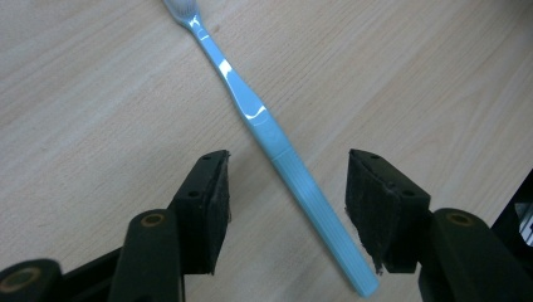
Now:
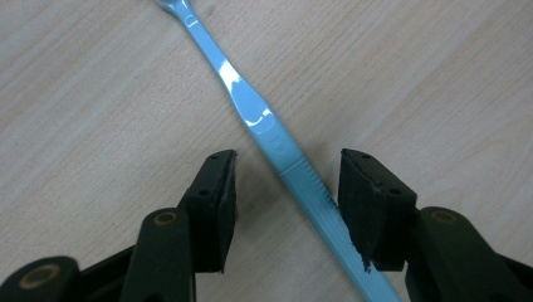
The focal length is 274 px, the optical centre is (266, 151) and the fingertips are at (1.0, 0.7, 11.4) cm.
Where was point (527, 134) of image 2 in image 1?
[450, 136]
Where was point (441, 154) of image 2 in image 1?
[393, 149]
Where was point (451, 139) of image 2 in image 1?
[399, 138]
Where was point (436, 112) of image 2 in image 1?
[388, 117]
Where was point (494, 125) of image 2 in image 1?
[428, 128]
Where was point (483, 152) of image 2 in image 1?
[421, 149]
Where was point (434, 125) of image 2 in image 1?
[386, 126]
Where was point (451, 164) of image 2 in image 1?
[400, 158]
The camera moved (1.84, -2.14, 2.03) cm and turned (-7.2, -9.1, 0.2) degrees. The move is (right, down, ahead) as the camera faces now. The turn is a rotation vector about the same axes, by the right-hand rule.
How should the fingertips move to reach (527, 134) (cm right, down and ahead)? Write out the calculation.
In image 1: (450, 136)
Lens distortion: small
With the camera's turn undone = (450, 136) rotated by (7.2, 9.1, -0.2) degrees = (525, 96)
Disparity in y = 96 - 134 = -38 px
Pixels from centre = 96 - 151 = -55 px
Depth = (focal length · move down - pixels from centre · move ahead) / disparity = (274 · (-2.14) - (-55) · 2.03) / (-38) = (-586.36 - (-111.65)) / (-38) = -474.71 / (-38) = 12.5 cm
Right of the camera = (x - centre x) · depth / focal length = (527 - 266) · 12.5 / 274 = 11.9 cm
Down from the camera = (y - centre y) · depth / focal length = (134 - 151) · 12.5 / 274 = -0.8 cm
From the fingertips = (right, down, depth) - fingertips = (11.9, -0.8, 12.5) - (1.0, 0.7, 11.4) = (10.9, -1.5, 1.1) cm
If I closed now, would that point be between the fingertips? no
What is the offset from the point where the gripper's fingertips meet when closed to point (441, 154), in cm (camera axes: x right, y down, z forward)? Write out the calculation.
In image 1: (393, 149)
Lens distortion: small
With the camera's turn undone = (393, 149) rotated by (7.2, 9.1, -0.2) degrees = (452, 112)
Disparity in y = 112 - 154 = -42 px
Pixels from centre = 112 - 151 = -39 px
Depth = (focal length · move down - pixels from centre · move ahead) / disparity = (274 · (-2.14) - (-39) · 2.03) / (-42) = (-586.36 - (-79.17)) / (-42) = -507.19 / (-42) = 12.1 cm
Right of the camera = (x - centre x) · depth / focal length = (441 - 266) · 12.1 / 274 = 7.7 cm
Down from the camera = (y - centre y) · depth / focal length = (154 - 151) · 12.1 / 274 = 0.1 cm
From the fingertips = (right, down, depth) - fingertips = (7.7, 0.1, 12.1) - (1.0, 0.7, 11.4) = (6.7, -0.6, 0.7) cm
If I closed now, would that point be between the fingertips? no
